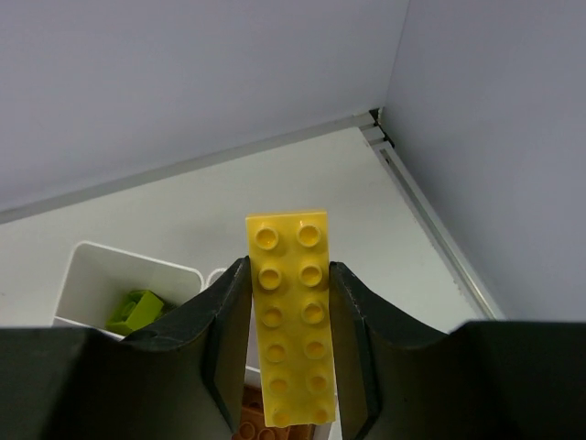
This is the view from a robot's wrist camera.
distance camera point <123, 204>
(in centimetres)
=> 41.5
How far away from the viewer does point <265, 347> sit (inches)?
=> 5.4
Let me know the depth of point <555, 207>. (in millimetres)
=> 291
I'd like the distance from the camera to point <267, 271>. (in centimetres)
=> 13.5
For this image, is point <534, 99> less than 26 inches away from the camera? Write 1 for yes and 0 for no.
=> 1
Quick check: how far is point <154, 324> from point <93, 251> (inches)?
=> 7.4
